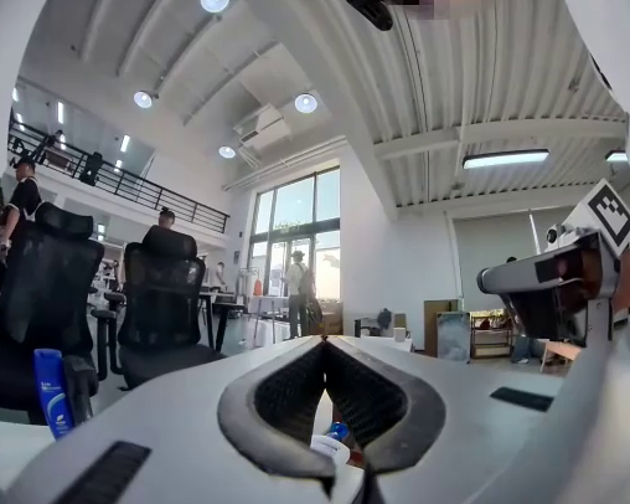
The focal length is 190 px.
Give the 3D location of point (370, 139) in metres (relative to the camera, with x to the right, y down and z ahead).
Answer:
(0.662, -1.356, 1.986)

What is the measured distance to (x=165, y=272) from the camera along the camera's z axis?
3.289ft

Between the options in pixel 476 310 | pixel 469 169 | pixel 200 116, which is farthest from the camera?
pixel 200 116

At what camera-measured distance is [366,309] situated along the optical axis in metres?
3.922

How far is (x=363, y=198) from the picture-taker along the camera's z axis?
4.522 meters

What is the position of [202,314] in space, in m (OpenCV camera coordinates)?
(-2.484, 1.399, 3.708)

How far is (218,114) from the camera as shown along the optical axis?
194.43 inches

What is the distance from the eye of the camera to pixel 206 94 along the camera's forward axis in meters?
4.225

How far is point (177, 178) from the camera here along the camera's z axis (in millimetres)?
5229

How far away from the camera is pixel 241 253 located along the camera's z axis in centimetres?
626.8

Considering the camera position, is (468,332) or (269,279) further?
(269,279)

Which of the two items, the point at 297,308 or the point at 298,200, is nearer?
the point at 297,308

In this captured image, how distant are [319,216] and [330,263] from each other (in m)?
1.467

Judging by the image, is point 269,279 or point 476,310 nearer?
point 476,310

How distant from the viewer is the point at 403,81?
50.64 inches

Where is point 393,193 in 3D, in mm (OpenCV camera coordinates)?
(1545, -1157, 3391)

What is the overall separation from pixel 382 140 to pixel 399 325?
334.0cm

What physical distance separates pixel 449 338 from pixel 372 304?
1.689 meters

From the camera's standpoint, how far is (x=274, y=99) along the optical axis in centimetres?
454.8

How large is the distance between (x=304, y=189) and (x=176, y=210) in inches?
170.73

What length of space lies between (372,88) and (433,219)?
3.084m

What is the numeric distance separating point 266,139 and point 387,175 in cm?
419.1

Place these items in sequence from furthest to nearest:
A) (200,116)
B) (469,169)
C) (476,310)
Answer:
(200,116) → (476,310) → (469,169)
